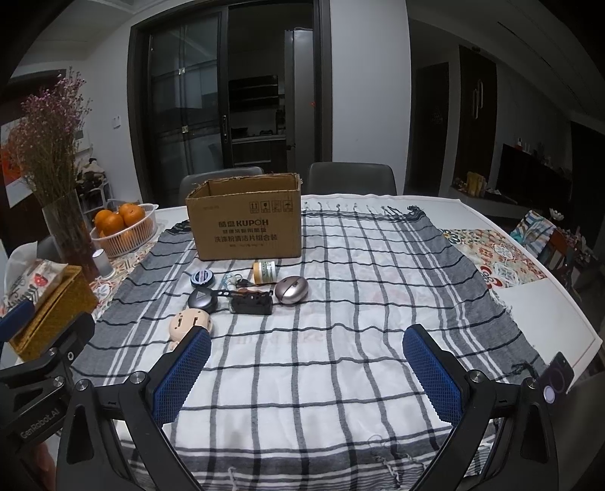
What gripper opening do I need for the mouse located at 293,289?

Approx. 2.2in

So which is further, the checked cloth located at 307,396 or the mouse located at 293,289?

The mouse

